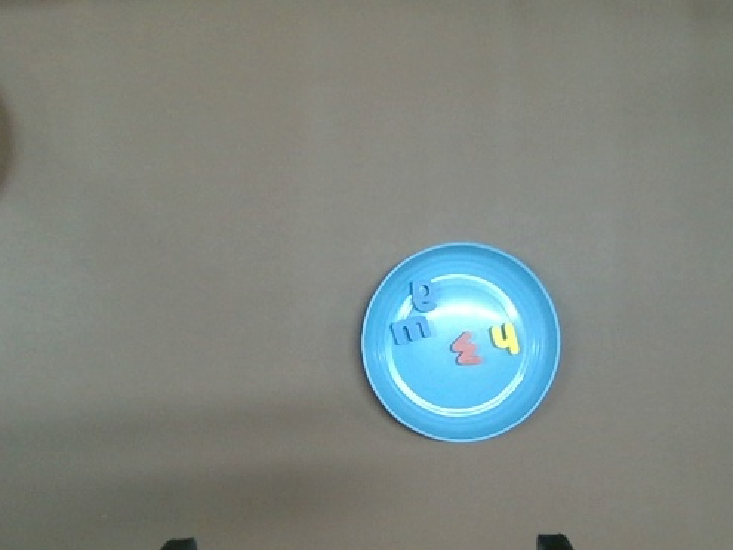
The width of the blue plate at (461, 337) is 20 cm.
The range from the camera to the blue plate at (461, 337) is 58 cm.
